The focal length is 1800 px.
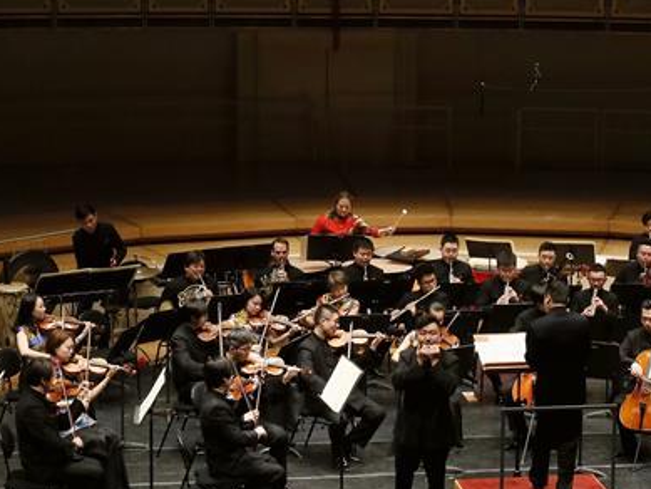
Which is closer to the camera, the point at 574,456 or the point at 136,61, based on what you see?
the point at 574,456

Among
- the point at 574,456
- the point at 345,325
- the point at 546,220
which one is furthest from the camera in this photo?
the point at 546,220

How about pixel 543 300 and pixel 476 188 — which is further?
pixel 476 188

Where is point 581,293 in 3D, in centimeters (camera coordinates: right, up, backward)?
(219, -42, -1525)

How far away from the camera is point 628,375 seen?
1362cm

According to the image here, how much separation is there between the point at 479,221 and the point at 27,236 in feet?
16.5

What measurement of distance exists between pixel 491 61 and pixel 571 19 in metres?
2.34

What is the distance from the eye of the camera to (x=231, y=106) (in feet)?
78.6

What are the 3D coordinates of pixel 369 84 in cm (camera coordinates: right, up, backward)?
(57, 208, -2341)

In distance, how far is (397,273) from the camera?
50.9 ft

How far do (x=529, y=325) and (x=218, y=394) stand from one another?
2344 mm

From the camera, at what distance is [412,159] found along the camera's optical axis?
78.0 feet

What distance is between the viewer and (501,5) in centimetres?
2209

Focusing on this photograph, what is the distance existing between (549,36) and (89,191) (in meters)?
6.67

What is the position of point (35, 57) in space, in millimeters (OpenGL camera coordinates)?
(-3710, 2397, -23422)

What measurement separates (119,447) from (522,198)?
9630 mm

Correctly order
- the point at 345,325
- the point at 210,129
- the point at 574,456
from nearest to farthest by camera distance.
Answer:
the point at 574,456, the point at 345,325, the point at 210,129

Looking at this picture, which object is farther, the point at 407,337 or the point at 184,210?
the point at 184,210

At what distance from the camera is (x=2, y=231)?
19500mm

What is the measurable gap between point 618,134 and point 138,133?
250 inches

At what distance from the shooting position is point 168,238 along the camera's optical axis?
64.9ft

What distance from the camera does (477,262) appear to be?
1854cm
